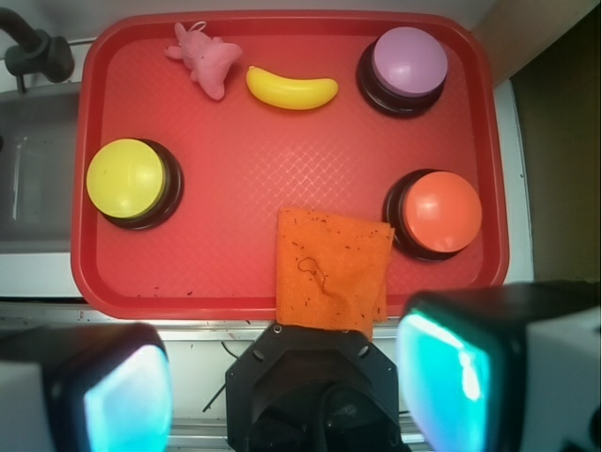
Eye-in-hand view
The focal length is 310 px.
The pink-purple button at (410, 65) and the yellow button at (127, 178): distance? No need to be exact. Answer: Close to 27 centimeters.
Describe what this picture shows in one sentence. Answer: A robot gripper with glowing blue-green fingertips is over a red tray holding three round push buttons, a toy banana, a small pink toy and a folded orange cloth.
In the actual world, the orange cloth at (331, 269) is how far from the orange button at (440, 210)? No need to be exact. Answer: My estimate is 11 centimeters.
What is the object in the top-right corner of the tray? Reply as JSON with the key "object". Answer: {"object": "purple push button with a dark base"}
